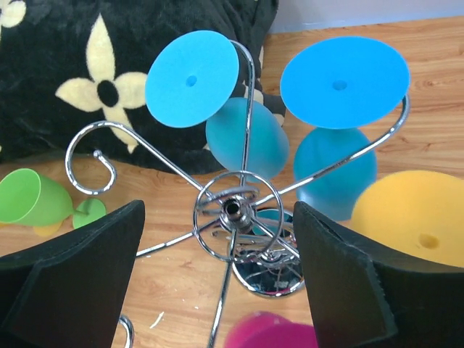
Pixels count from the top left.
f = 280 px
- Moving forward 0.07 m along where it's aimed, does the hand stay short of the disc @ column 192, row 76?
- yep
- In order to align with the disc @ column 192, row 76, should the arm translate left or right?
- left
